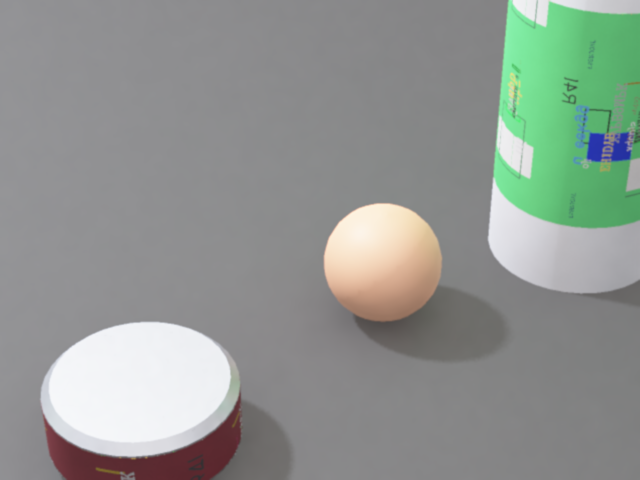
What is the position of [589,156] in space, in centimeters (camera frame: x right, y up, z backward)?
(12.6, 3.9, -65.5)

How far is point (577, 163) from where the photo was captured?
658mm

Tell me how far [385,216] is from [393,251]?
0.063 feet

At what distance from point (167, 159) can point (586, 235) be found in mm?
254

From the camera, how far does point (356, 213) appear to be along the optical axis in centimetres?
66.6

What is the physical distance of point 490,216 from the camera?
73.1 centimetres

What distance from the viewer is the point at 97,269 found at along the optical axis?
0.718m

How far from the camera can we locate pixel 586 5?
61.2 centimetres

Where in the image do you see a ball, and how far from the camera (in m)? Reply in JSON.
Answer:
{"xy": [383, 262], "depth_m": 0.647}

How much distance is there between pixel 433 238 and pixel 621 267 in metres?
0.103

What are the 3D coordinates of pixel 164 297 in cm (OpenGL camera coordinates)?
(-7.8, -2.9, -69.9)

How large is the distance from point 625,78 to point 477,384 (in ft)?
0.508

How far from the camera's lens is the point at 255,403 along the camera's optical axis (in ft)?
2.085

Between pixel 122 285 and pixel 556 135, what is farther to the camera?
pixel 122 285

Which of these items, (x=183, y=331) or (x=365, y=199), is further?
(x=365, y=199)

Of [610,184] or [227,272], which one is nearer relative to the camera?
[610,184]

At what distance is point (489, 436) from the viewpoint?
618 millimetres

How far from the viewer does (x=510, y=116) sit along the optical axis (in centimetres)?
67.4
